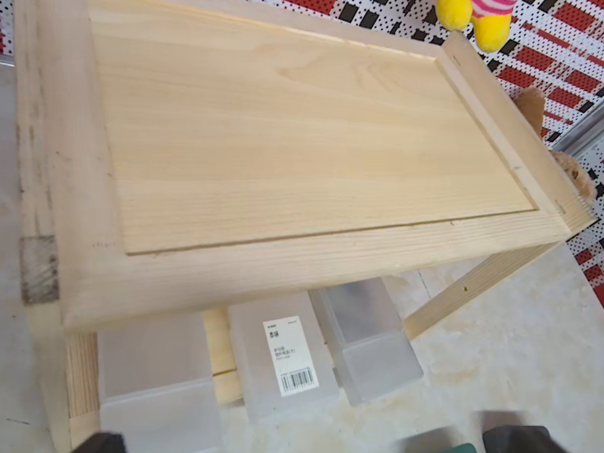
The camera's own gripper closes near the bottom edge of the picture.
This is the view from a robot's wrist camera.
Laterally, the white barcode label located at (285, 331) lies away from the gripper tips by 0.02 metres left.
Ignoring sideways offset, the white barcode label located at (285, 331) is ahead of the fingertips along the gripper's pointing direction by 0.20 metres.
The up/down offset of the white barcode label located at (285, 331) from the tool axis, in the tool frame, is 0.14 metres down.
